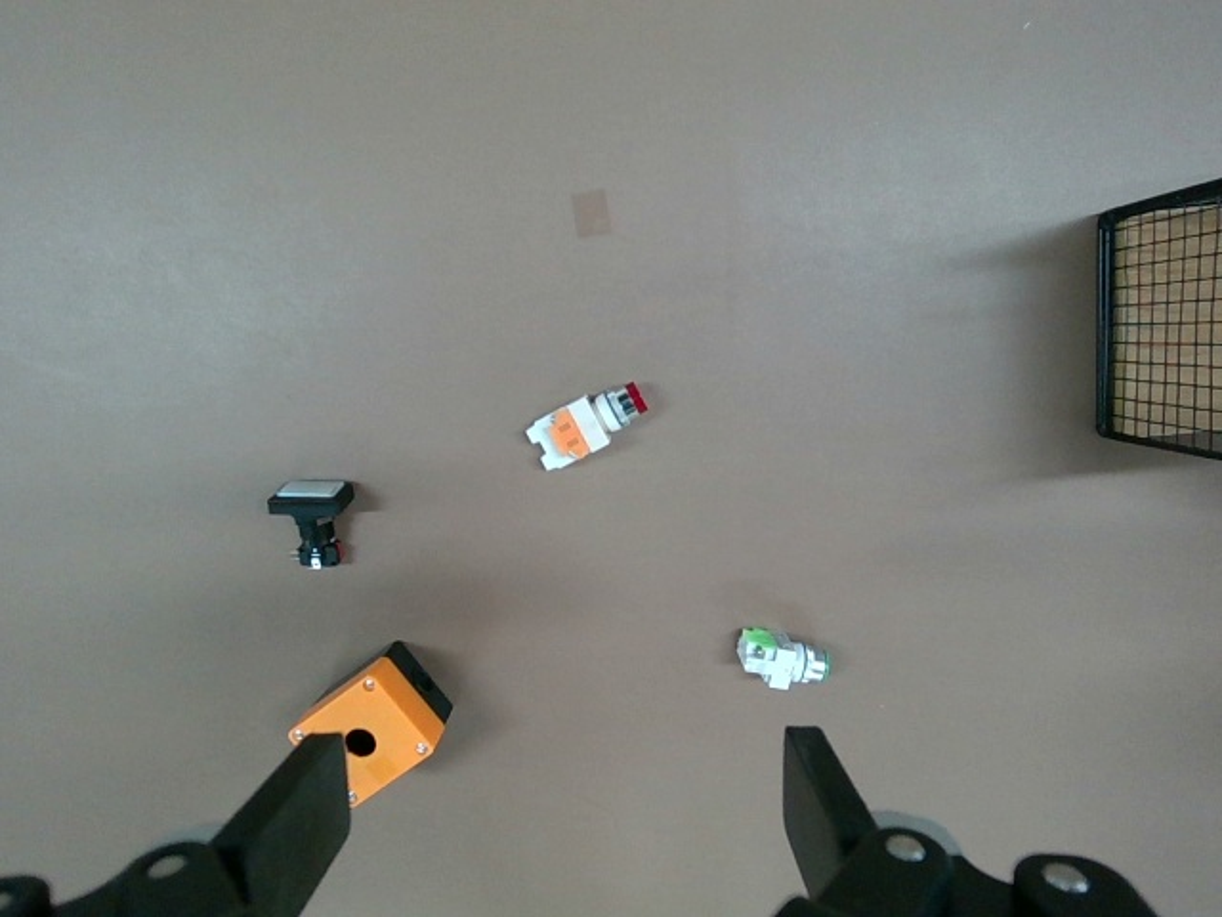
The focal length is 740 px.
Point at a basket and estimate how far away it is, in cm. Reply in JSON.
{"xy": [1158, 325], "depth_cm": 50.5}
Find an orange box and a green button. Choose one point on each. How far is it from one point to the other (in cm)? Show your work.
Orange box: pixel (377, 719), depth ≈ 50.6 cm
Green button: pixel (783, 660), depth ≈ 52.4 cm
Difference in the image plane ≈ 28.5 cm
Depth difference = 52.4 - 50.6 = 1.8 cm
Total distance = √(difference in the image plane² + depth difference²) = √(28.5² + 1.8²) = 28.6 cm
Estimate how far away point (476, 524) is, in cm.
54.5
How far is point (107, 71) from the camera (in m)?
0.491
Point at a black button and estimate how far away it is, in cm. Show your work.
Pixel: (310, 518)
Edge pixels: (311, 480), (311, 566)
Apparent size = 566 - 480 = 86 px
True size ≈ 6.3 cm
Distance = focal length · true size / apparent size = 740 · 6.3 / 86 = 54.2 cm
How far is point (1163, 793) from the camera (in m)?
0.576
